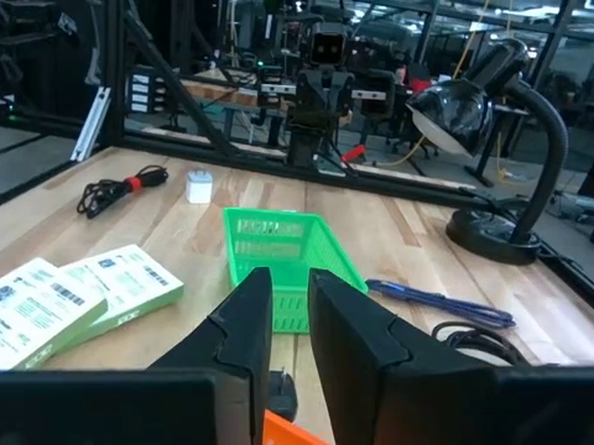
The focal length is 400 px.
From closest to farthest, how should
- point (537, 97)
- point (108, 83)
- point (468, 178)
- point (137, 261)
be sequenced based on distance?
point (137, 261)
point (537, 97)
point (108, 83)
point (468, 178)

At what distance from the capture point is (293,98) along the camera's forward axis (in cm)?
57.6

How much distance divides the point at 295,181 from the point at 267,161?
6.4cm

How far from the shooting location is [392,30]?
404.5 cm

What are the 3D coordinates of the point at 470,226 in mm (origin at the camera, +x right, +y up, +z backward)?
(253, -6, -614)

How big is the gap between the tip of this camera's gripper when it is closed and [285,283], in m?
0.32

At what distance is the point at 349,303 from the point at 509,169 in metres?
4.72

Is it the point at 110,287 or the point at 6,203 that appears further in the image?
the point at 6,203

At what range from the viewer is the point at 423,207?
74.1 centimetres

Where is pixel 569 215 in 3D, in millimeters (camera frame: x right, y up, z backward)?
(2287, 58, -3587)

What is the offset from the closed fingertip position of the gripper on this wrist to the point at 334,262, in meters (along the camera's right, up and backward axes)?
(0.036, -0.021, -0.289)

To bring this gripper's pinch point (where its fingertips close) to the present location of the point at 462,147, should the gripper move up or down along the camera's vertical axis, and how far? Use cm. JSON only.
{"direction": "up", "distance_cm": 12.3}

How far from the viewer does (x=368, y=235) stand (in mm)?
580

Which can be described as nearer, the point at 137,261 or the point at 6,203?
the point at 137,261

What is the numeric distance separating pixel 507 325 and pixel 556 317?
9.0cm

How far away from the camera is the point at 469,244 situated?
598 millimetres

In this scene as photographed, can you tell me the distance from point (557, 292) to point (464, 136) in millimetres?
232

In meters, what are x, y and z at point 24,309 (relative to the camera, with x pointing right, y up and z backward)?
(-0.194, -0.062, -0.267)

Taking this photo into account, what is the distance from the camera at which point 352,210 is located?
26.03 inches

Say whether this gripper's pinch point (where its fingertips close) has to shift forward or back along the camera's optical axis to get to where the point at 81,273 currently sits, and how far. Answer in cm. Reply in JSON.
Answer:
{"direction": "forward", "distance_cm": 22.4}

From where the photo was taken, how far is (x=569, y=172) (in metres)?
4.03

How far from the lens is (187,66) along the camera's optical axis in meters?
1.99

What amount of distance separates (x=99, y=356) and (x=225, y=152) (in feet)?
1.67

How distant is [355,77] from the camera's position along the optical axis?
55.7cm

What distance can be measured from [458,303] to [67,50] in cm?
89.7

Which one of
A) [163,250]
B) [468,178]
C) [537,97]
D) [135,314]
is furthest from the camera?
[468,178]

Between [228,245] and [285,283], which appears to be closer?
[228,245]
